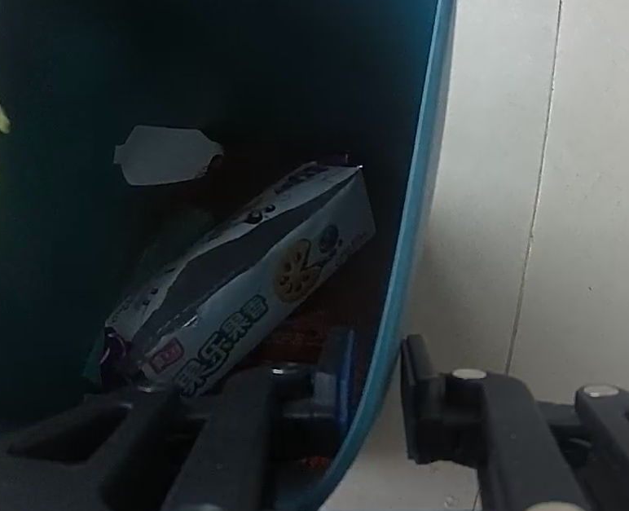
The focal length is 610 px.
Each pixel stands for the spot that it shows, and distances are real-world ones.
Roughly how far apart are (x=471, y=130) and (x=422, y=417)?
336mm

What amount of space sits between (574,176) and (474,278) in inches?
3.97

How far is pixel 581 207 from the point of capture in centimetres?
37.5

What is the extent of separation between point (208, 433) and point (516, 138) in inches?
14.41

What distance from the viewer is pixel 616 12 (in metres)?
0.414

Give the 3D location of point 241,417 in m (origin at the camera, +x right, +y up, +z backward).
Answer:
(-0.011, -0.023, -0.086)

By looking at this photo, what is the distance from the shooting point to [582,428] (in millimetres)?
85

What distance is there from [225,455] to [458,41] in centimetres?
41.5

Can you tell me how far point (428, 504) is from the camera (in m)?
0.332

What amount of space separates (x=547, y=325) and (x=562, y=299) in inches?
0.78

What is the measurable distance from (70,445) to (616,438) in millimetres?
76

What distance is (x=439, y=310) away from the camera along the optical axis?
0.372m

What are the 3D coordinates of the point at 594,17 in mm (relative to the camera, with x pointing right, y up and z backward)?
(218, 186, -415)

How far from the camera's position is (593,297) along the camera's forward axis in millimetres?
357

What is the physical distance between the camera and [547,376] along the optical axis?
0.349 m

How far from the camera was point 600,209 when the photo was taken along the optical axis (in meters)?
0.372

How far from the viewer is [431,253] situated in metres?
0.384

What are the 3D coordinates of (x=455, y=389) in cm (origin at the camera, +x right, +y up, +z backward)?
(2.4, -2.4, -10.4)

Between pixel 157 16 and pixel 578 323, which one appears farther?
pixel 578 323
